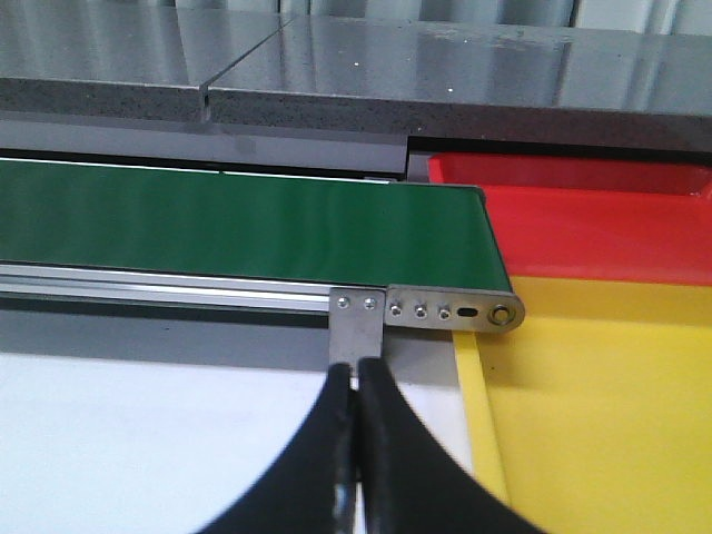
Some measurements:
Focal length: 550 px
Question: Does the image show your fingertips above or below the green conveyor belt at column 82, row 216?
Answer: below

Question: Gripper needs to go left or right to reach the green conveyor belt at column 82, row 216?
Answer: left

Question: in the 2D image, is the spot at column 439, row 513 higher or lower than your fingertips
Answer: lower

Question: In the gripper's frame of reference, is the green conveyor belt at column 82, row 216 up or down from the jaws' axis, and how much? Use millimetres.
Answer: down by 39 mm

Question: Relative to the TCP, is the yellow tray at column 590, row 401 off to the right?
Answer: yes

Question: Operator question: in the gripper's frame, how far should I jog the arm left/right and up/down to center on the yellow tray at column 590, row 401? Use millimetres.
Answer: right by 141 mm, then down by 132 mm

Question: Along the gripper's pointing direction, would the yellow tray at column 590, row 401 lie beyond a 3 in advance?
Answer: yes

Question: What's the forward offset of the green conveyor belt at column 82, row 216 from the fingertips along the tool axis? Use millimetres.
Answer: 270 mm

